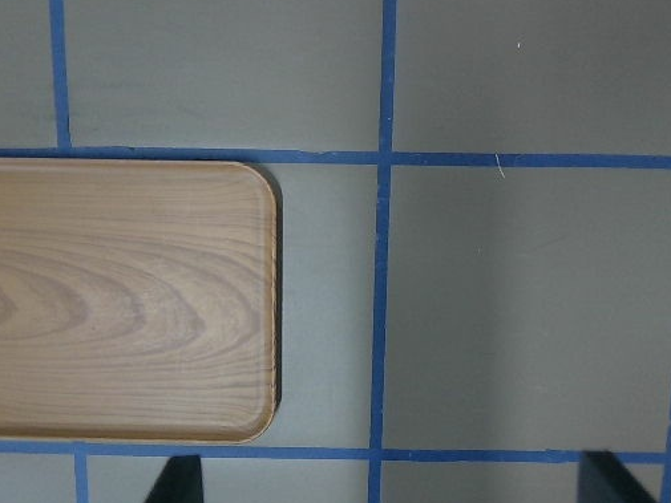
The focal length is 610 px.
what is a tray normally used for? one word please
carrying
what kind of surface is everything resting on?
a grey surface with blue grid lines
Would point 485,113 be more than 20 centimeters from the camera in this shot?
Yes
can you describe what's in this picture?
an empty wood-grain tray with rounded corners sits at the left on a grey surface marked with a grid of blue lines, with dark gripper tips showing at the bottom edge.
